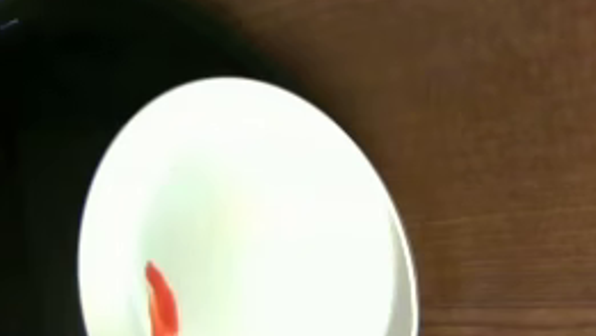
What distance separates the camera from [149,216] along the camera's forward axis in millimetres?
367

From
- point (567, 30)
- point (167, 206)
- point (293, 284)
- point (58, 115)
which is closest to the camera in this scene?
point (567, 30)

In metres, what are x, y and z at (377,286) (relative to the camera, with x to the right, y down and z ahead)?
(0.035, 0.052, 0.317)

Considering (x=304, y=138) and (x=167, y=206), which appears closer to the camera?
(x=304, y=138)

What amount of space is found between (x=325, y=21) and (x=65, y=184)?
0.169 m

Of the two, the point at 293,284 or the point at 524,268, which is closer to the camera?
the point at 524,268

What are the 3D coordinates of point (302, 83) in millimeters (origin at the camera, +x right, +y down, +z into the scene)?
(2, -39, 352)

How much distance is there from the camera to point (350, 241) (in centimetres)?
32.5

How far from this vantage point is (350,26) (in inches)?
13.49

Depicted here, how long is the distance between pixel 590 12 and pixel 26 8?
0.279 meters

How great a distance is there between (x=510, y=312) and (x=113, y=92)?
22.7 centimetres

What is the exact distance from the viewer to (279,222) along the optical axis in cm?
34.1

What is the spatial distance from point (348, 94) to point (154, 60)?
105 mm

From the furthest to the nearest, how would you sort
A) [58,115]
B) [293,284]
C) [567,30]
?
1. [58,115]
2. [293,284]
3. [567,30]

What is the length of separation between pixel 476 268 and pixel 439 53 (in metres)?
0.094

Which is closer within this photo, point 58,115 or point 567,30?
point 567,30

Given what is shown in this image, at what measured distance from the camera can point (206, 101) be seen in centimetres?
33.3

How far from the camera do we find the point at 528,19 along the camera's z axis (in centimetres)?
31.0

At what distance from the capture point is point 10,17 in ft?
1.337

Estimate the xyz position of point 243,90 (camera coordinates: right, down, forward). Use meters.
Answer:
(-0.023, -0.033, 0.323)

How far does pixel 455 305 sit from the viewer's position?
0.319m

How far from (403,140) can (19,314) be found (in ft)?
0.801

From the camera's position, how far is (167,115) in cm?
34.2
